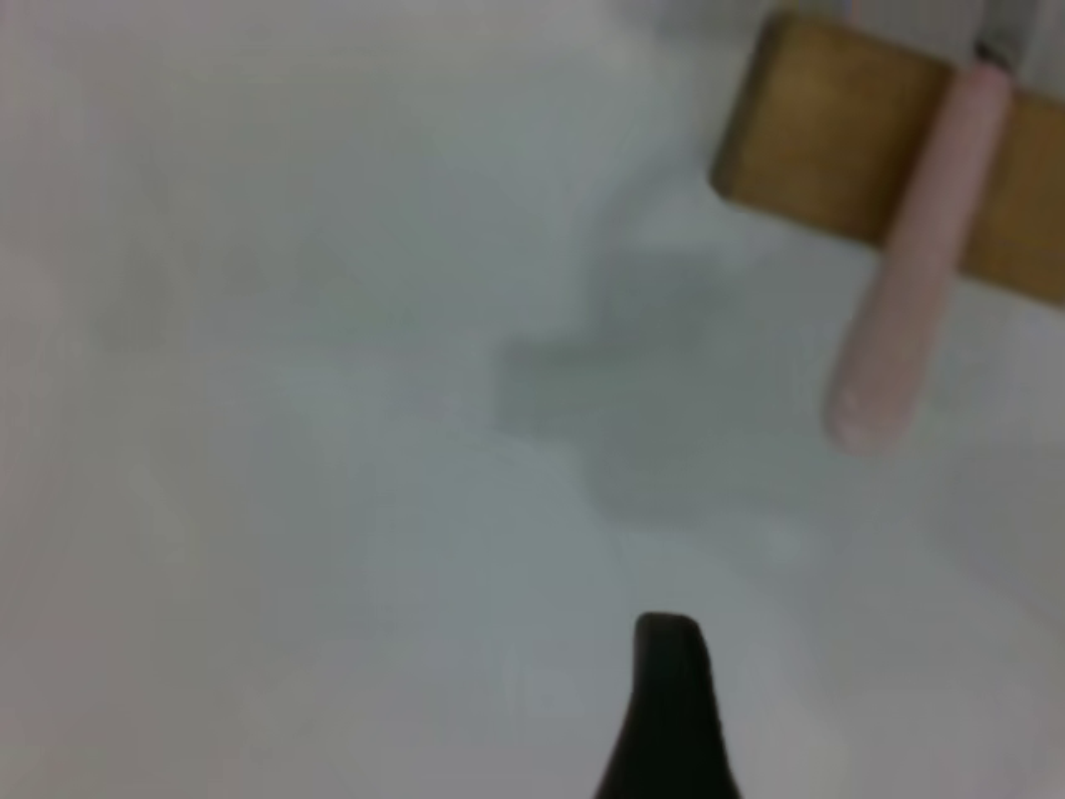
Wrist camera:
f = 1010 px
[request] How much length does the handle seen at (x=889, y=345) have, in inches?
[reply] approx. 2.8 in
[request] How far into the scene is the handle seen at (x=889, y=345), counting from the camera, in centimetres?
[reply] approx. 17.4 cm
